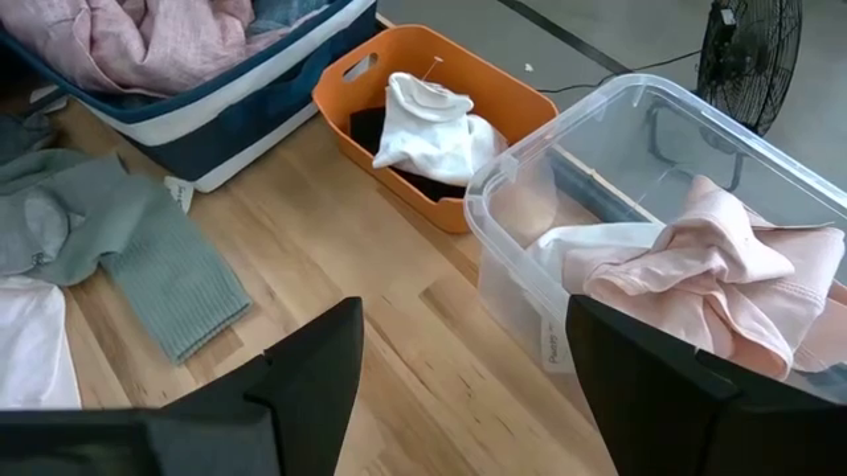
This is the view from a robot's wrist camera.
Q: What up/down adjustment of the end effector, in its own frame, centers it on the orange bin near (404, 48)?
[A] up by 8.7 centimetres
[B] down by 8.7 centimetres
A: [A] up by 8.7 centimetres
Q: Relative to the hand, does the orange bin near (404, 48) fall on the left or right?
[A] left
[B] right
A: [A] left
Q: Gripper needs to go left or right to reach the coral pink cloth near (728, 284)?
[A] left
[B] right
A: [B] right
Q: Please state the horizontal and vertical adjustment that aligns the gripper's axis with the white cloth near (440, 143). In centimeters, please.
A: left by 0.4 centimetres, up by 0.2 centimetres
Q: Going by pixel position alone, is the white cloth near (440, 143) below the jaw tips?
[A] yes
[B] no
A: [B] no
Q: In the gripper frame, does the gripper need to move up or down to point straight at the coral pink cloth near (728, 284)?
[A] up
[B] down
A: [B] down
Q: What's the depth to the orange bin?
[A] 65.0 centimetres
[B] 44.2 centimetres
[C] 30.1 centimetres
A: [B] 44.2 centimetres
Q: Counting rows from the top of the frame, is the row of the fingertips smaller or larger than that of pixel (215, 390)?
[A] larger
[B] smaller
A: [B] smaller
